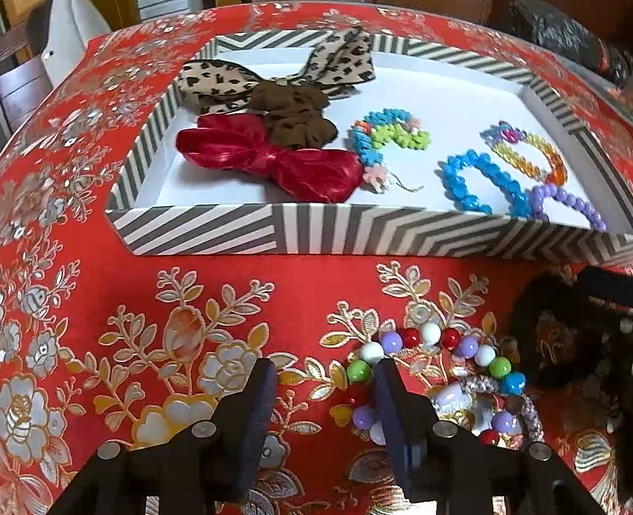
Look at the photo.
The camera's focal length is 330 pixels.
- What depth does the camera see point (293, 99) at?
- Maybe 18.8 centimetres.
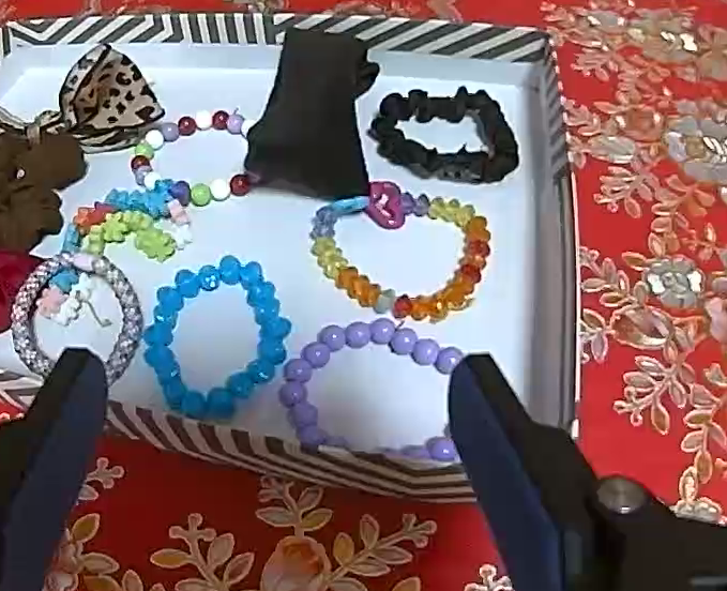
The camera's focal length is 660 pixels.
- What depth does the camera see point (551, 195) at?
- Maybe 26.4 centimetres.
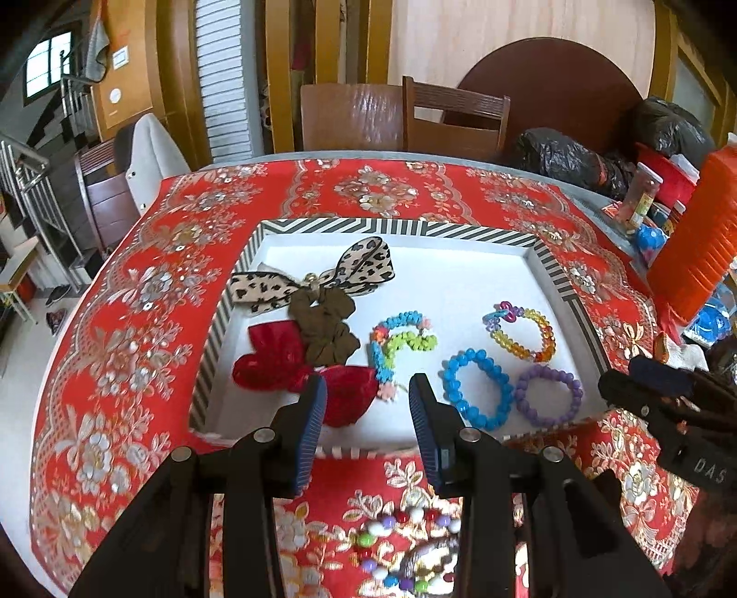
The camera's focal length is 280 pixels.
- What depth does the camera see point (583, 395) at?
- Maybe 19.9 centimetres.
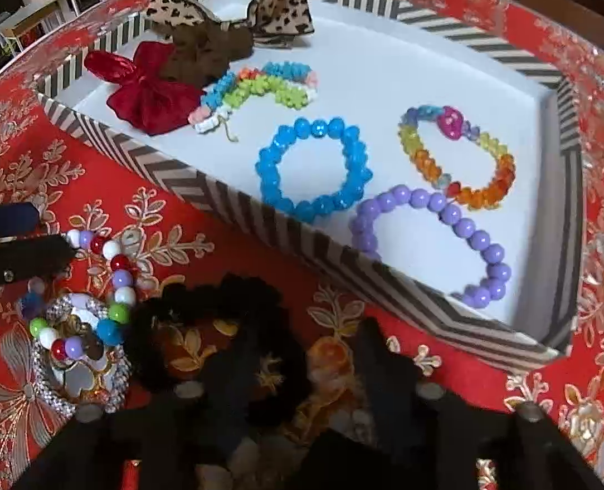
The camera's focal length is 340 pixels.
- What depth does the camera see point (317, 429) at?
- Maybe 11.2 centimetres.
